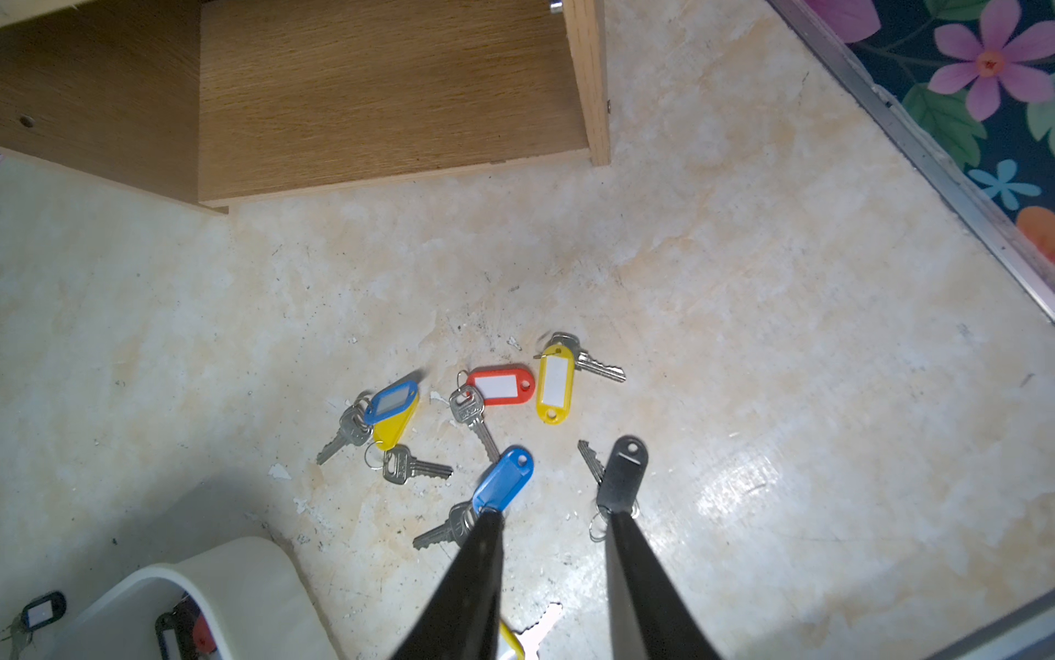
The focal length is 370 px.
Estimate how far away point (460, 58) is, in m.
0.246
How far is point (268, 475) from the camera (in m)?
0.290
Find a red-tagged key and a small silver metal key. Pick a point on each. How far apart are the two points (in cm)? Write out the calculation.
Red-tagged key: at (503, 383), depth ≈ 25.0 cm
Small silver metal key: at (467, 400), depth ≈ 25.4 cm
Gap in the image plane ≈ 2.8 cm
Depth gap = 25.4 − 25.0 = 0.4 cm
Total distance = √(gap in the image plane² + depth gap²) = √(2.8² + 0.4²) = 2.8 cm
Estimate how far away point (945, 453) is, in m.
0.201
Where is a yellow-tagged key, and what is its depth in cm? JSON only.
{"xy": [558, 358], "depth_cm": 24.3}
